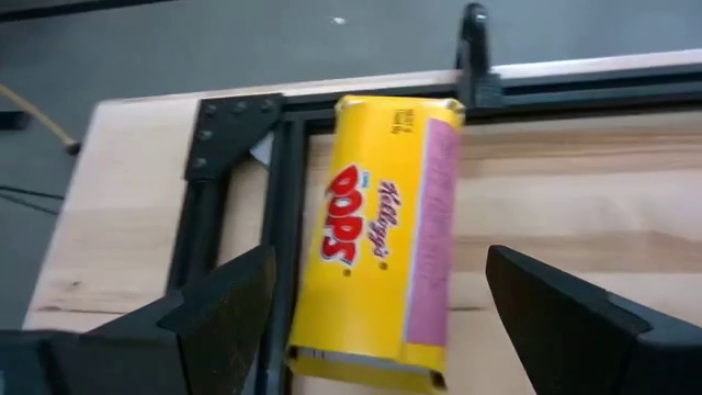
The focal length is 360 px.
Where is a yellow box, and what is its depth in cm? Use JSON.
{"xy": [371, 313], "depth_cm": 7.5}
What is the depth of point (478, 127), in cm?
22.6
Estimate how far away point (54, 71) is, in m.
1.614
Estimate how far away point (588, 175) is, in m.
0.205
